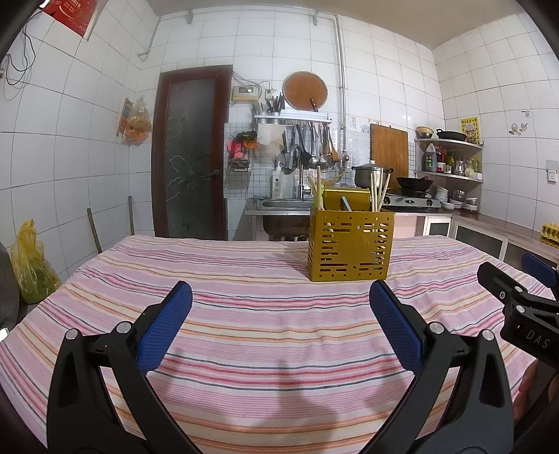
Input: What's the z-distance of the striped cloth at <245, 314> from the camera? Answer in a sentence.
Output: I'd estimate 0.9 feet.
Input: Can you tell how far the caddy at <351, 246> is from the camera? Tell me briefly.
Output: Somewhere near 1.2 feet.
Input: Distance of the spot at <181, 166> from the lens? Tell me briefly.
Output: 5.2 feet or so.
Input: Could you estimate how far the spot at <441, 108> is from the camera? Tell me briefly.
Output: Close to 5.5 feet.
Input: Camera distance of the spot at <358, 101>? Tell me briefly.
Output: Depth: 5.2 feet.
